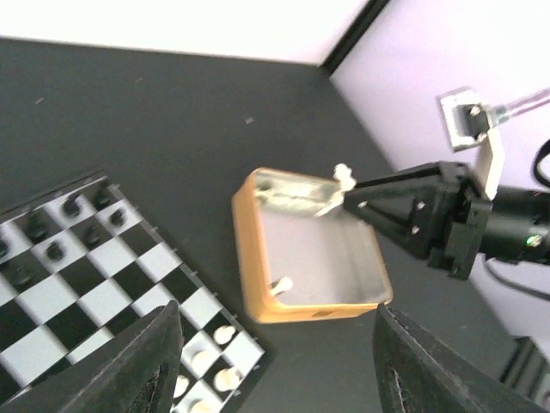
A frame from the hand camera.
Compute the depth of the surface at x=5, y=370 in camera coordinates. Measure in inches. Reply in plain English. In this image, the depth of the surface at x=5, y=370 is roughly 9.8 in.
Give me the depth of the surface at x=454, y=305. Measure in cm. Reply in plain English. The surface at x=454, y=305 appears at a camera distance of 58.4 cm.
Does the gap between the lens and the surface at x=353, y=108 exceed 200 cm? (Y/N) N.
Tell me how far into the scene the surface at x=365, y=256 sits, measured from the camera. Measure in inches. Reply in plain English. Measured from the camera, the surface at x=365, y=256 is 18.9 in away.
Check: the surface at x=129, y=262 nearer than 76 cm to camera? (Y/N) Y.
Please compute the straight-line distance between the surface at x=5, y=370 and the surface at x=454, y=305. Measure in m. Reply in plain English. The distance of the surface at x=5, y=370 from the surface at x=454, y=305 is about 0.614 m.
